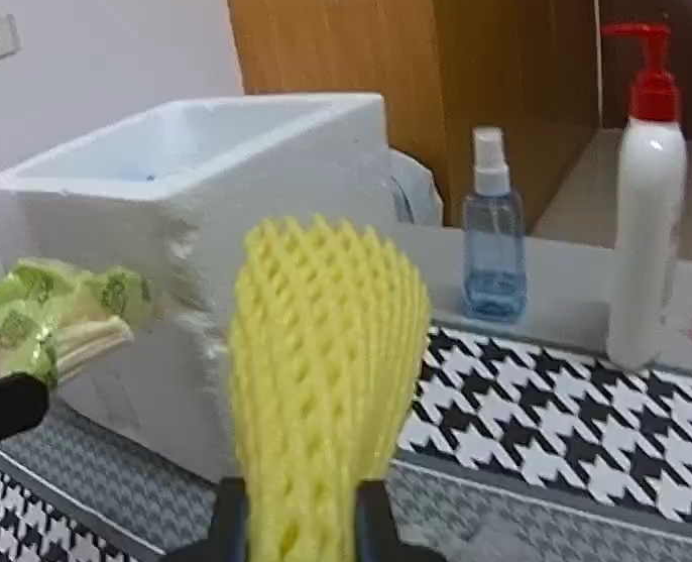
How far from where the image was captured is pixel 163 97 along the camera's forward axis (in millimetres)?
1442

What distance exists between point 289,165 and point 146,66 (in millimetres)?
1270

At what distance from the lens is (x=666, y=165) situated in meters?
0.294

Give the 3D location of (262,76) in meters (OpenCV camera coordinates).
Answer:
(-0.222, -0.570, 1.640)

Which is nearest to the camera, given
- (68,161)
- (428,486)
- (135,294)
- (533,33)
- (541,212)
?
(135,294)

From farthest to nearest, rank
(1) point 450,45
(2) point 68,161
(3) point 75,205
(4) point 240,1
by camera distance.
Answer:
1. (4) point 240,1
2. (1) point 450,45
3. (2) point 68,161
4. (3) point 75,205

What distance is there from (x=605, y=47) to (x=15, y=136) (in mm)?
3341

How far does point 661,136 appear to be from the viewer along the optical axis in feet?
0.969

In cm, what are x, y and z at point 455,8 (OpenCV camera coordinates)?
(28.1, -68.5, 143.2)

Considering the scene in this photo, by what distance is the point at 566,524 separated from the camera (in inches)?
10.09

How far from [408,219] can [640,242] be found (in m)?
1.114

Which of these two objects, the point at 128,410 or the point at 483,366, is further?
the point at 483,366

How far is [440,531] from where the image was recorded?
0.864ft

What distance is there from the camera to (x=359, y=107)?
0.324 m

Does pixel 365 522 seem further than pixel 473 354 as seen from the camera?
No

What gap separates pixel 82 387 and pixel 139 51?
1225 millimetres

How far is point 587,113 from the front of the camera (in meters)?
3.186

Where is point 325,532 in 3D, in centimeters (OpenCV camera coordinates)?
(-0.3, 4.1, 9.5)

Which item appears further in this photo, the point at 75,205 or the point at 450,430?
the point at 450,430

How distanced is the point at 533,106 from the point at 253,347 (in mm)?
2239

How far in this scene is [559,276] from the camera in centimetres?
46.0

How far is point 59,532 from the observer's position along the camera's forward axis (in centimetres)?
28.3

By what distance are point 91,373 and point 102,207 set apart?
0.409 ft
